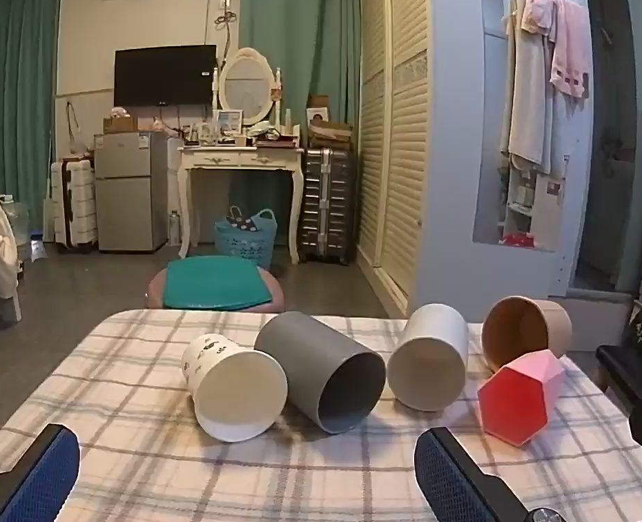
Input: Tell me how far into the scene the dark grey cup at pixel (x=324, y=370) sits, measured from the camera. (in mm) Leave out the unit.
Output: 294
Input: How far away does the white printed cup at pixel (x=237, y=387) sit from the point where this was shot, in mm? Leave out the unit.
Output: 284
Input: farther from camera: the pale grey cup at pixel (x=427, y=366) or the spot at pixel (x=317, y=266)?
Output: spot at pixel (x=317, y=266)
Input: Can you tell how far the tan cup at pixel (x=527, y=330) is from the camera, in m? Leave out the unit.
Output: 0.447
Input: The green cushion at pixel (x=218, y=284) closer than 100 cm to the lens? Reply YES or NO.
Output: YES
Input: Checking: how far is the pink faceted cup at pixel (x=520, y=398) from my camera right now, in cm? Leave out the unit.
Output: 30.1
